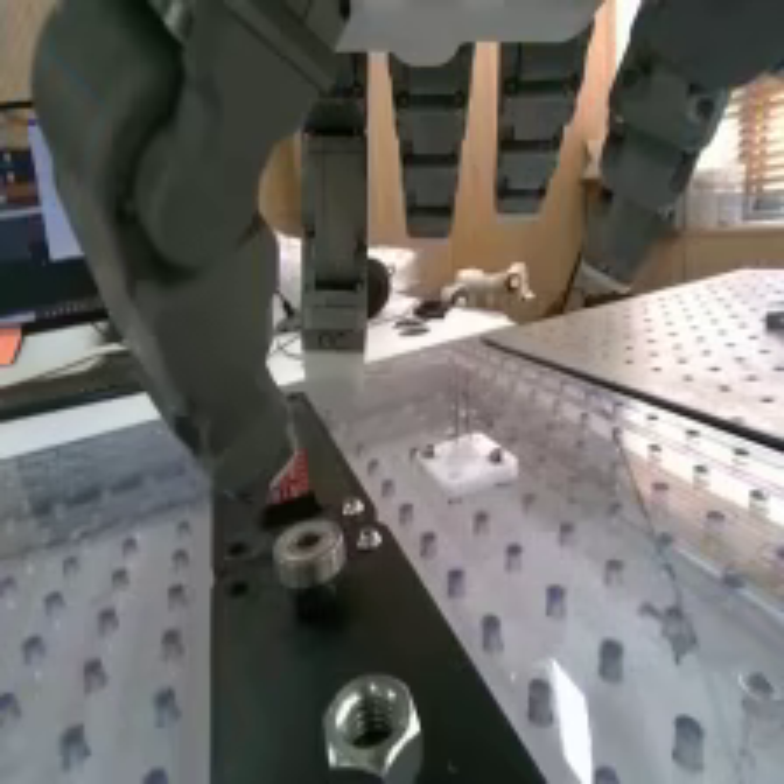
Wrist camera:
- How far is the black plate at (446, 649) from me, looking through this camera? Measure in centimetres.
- Roughly 13.3 centimetres.
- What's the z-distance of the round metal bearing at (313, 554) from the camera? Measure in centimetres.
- Roughly 14.9 centimetres.
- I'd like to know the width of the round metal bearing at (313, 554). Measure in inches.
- Roughly 0.9 inches.
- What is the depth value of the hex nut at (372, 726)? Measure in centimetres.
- Roughly 10.0 centimetres.
